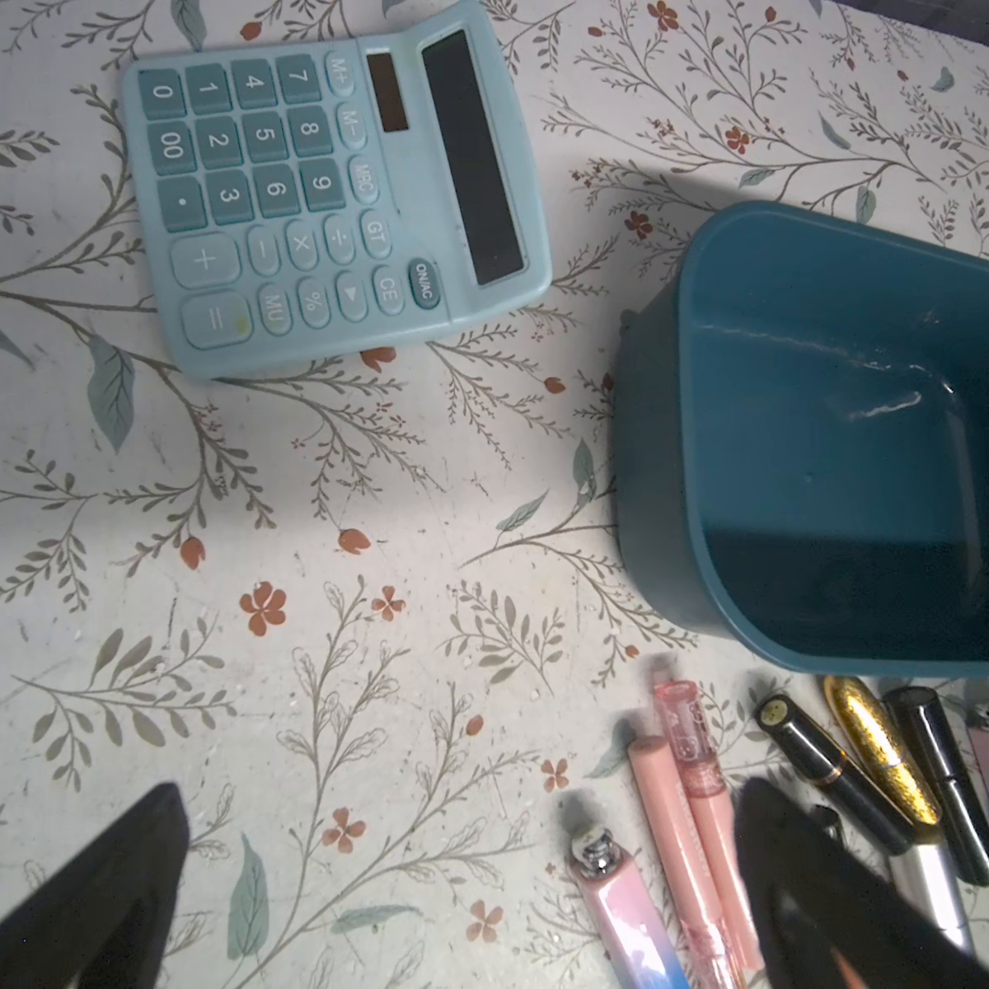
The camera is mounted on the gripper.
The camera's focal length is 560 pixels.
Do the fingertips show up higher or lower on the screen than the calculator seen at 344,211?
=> lower
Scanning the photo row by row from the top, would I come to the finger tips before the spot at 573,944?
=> yes
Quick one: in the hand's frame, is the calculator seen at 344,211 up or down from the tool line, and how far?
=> 8.3 cm up
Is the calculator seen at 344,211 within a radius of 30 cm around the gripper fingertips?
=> yes
